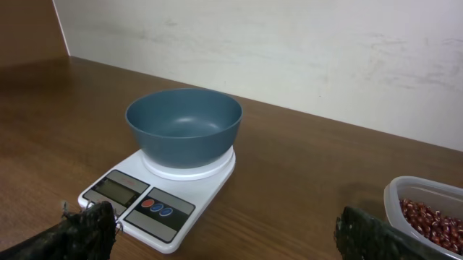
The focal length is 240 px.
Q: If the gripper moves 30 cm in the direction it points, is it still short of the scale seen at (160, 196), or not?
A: no
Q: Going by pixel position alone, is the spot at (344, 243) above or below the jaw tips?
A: below
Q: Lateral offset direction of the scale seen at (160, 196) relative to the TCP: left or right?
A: left
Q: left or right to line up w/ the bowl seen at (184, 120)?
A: left
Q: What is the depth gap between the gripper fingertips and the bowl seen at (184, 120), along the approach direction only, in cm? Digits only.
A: 32.0
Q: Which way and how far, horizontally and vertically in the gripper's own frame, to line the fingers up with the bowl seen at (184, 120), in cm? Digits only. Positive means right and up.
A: [-8.4, -8.9]
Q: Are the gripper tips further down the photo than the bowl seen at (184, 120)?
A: yes
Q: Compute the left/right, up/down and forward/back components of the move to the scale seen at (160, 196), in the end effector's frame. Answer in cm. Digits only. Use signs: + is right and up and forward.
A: [-9.1, -13.4, 16.8]
